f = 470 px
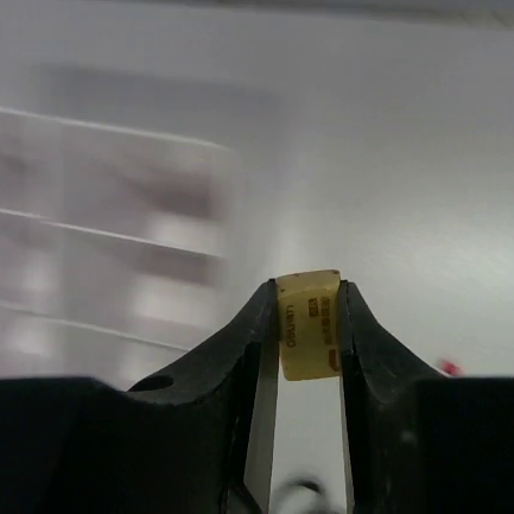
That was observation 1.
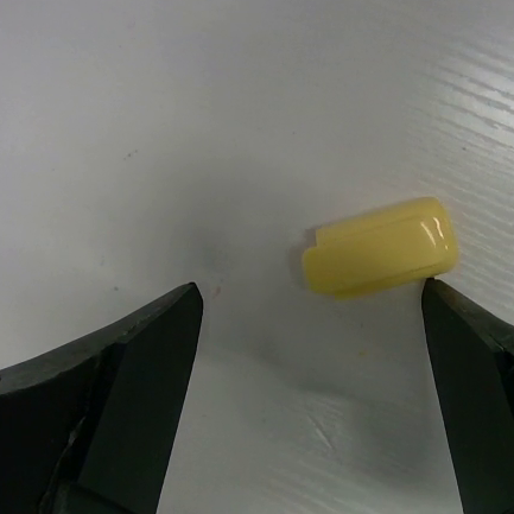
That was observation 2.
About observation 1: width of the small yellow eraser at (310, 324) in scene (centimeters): 1.3
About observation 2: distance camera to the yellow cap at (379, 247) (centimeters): 13.9
